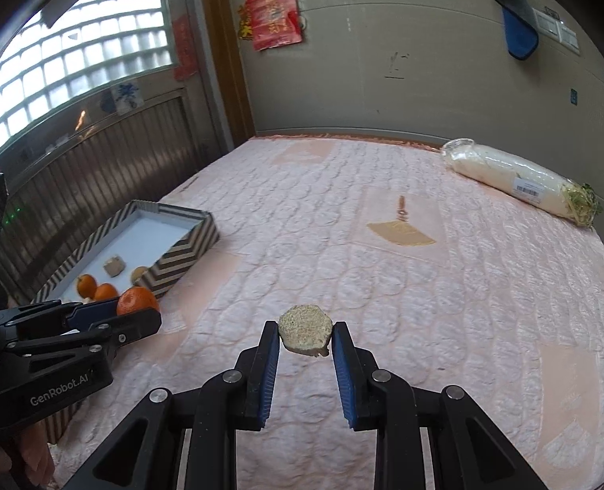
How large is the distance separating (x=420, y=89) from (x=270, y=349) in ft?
2.27

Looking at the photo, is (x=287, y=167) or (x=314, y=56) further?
(x=314, y=56)

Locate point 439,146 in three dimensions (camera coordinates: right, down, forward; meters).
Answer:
(0.310, -0.231, 0.465)

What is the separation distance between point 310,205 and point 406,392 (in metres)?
0.27

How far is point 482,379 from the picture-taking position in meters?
0.12

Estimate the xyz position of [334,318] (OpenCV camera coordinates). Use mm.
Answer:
(25, 56, 180)

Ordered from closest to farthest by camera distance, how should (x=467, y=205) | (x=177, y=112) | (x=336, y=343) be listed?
(x=336, y=343) < (x=467, y=205) < (x=177, y=112)

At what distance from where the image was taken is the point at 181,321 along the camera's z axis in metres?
0.19

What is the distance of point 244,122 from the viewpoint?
730mm

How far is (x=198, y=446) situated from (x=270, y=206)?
11.73 inches

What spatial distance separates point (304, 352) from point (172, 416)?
6.6 cm

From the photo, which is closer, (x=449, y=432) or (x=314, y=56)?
(x=449, y=432)

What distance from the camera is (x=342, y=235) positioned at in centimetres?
25.6

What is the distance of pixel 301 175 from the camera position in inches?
15.27

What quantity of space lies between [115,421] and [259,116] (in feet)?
2.81

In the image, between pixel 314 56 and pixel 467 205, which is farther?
pixel 314 56

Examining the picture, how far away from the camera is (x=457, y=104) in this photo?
0.47 meters

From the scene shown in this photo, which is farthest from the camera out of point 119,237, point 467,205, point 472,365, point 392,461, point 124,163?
point 124,163

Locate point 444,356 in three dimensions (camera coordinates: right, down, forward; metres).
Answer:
(0.102, 0.077, 0.140)

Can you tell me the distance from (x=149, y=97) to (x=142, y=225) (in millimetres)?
365

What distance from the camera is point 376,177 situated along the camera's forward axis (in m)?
0.36

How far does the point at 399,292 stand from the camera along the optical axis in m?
0.19

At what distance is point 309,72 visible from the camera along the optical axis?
0.59 meters
